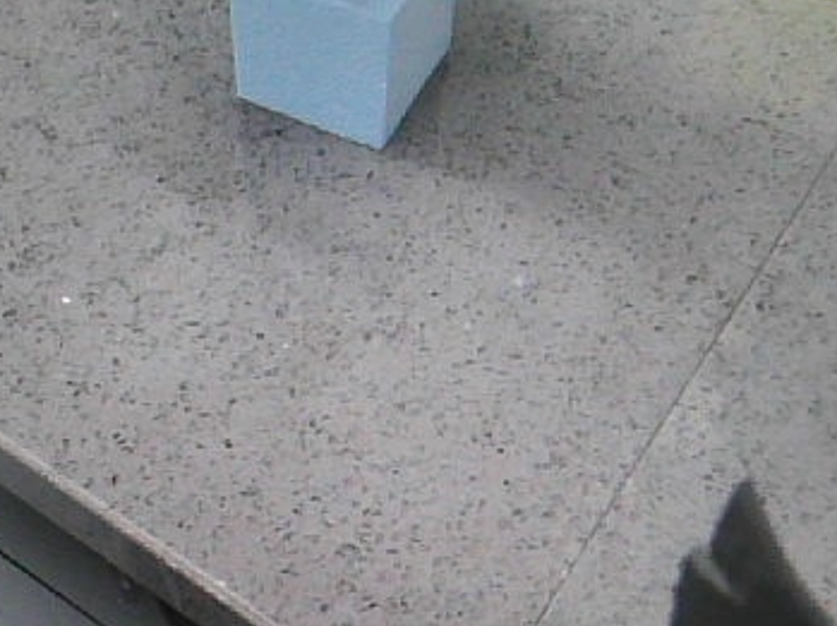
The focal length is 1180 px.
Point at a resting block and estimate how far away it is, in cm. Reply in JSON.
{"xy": [339, 1], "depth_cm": 37.3}
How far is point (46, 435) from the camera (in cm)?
35.4
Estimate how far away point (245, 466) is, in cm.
34.8
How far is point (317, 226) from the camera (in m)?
0.400
